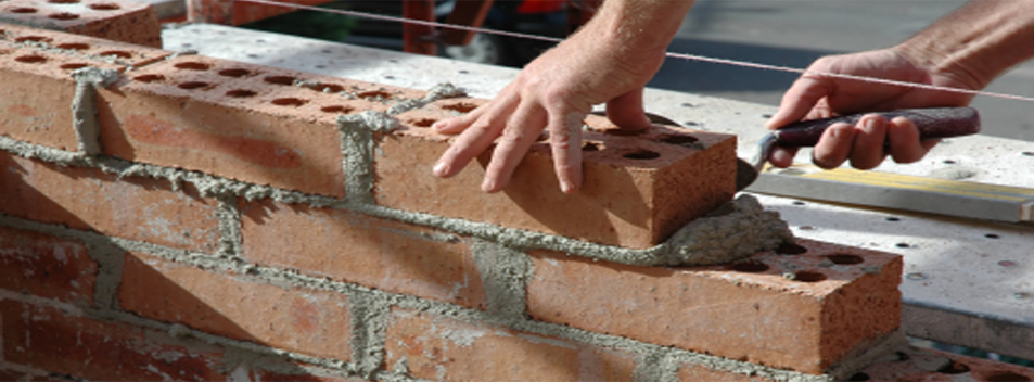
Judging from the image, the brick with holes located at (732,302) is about 22 cm long.
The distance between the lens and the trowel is 109 cm.
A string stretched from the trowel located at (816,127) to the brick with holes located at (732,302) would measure 23 cm.
